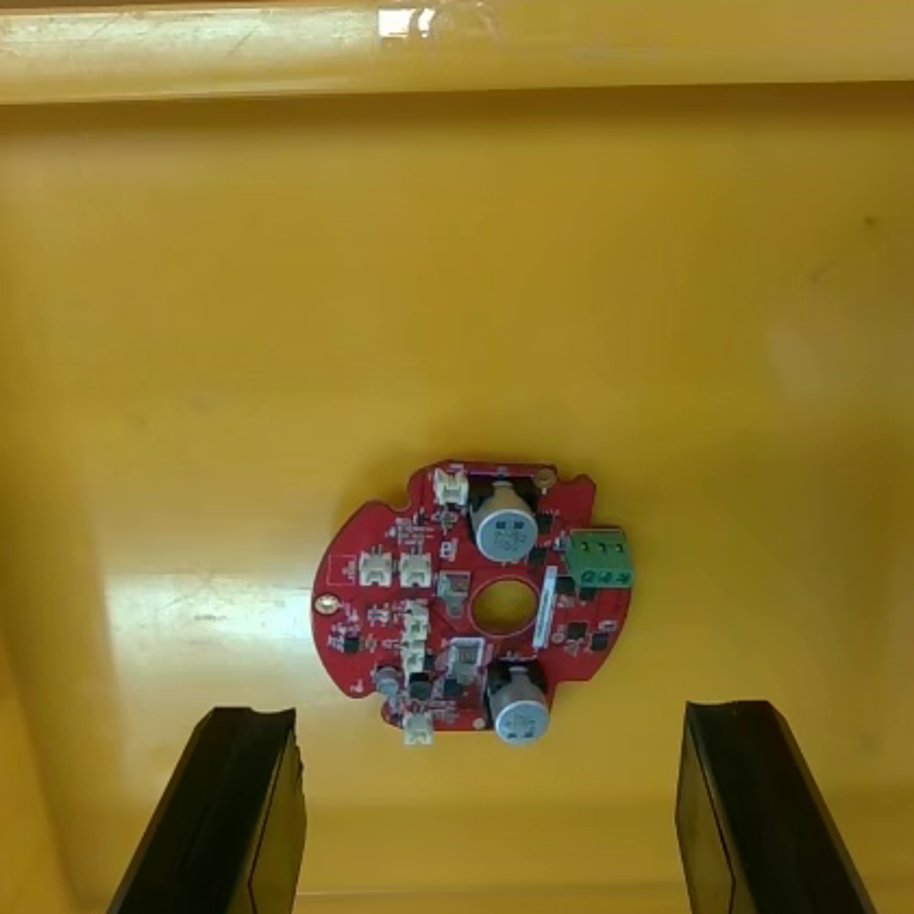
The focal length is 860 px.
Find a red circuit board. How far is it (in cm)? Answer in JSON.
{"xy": [371, 593], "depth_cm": 23.1}
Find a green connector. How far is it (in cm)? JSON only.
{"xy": [599, 558], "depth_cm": 23.5}
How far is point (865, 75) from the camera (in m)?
0.142
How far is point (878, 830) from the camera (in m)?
0.285
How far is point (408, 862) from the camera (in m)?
0.288
